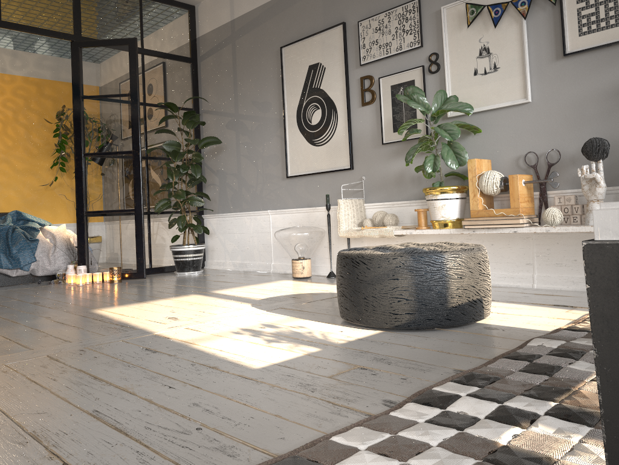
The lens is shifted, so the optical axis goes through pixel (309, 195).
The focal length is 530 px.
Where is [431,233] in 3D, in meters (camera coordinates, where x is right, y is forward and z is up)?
(0.81, 3.54, -0.25)

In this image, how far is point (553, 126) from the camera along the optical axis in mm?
3270

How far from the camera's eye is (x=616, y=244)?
57 cm

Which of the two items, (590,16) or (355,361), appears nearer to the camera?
(355,361)

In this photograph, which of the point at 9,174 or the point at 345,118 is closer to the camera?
the point at 345,118

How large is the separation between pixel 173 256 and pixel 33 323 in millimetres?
2415

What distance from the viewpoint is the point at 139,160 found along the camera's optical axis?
5093mm

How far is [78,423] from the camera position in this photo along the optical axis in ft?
4.59

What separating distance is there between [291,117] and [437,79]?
155 cm

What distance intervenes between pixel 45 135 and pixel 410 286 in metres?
6.74

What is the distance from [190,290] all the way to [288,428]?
2.89m

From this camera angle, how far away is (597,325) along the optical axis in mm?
587

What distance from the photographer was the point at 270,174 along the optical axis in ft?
17.1

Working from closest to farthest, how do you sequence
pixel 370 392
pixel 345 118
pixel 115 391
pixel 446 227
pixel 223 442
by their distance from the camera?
1. pixel 223 442
2. pixel 370 392
3. pixel 115 391
4. pixel 446 227
5. pixel 345 118

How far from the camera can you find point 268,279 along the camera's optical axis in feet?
14.9

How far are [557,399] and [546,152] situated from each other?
2268 millimetres

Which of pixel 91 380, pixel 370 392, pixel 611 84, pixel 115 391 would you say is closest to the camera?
pixel 370 392

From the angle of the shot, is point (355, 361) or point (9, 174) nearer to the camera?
point (355, 361)

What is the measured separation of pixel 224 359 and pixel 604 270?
162 centimetres

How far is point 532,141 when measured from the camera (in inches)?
132

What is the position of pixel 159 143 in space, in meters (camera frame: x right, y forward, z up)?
(-1.61, 5.73, 0.56)

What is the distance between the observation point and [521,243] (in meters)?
3.42

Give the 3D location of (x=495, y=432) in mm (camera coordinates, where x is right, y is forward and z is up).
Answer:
(405, 1160, -511)
